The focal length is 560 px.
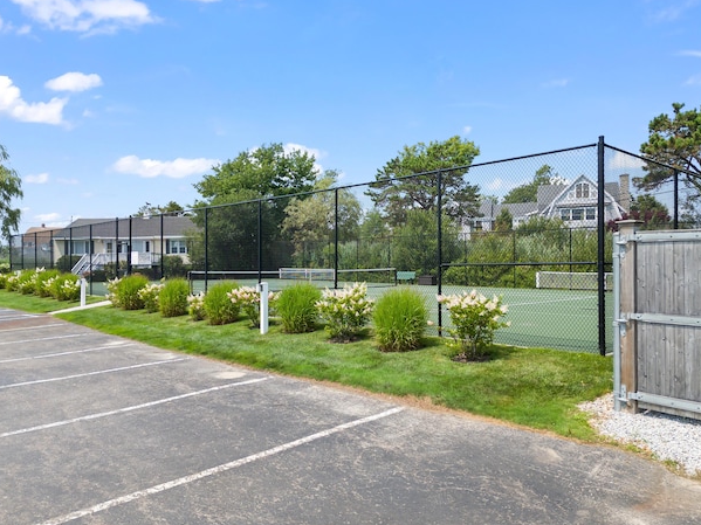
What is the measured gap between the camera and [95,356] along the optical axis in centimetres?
940

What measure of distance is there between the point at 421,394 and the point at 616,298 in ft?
7.34

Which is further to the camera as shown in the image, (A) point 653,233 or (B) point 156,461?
(A) point 653,233

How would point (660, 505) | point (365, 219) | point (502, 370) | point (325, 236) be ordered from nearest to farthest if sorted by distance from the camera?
point (660, 505) < point (502, 370) < point (365, 219) < point (325, 236)

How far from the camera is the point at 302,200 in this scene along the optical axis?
1381 inches

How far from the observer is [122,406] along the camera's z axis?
6.10 m

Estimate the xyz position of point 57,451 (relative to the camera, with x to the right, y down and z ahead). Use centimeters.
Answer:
(-242, 157, 461)

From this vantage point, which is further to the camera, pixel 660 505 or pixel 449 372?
pixel 449 372

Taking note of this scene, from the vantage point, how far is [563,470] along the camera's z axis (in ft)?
13.3

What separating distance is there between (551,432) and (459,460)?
1.14 metres

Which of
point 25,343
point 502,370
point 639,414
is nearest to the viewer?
point 639,414

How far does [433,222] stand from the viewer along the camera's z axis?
16.8m

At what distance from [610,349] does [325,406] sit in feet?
13.9

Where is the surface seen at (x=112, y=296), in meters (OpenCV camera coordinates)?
(-6.85, 0.98, 16.12)

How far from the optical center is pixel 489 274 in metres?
19.4

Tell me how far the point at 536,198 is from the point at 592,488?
33.0 ft

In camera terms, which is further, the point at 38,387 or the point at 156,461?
the point at 38,387

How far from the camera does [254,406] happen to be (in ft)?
19.7

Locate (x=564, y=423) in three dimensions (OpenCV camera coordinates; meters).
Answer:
(1.95, 1.47, 5.06)

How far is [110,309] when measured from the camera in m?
15.8

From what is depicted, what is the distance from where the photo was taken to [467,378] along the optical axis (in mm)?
6511

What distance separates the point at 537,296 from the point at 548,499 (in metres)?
15.7

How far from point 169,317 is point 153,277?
8.39m
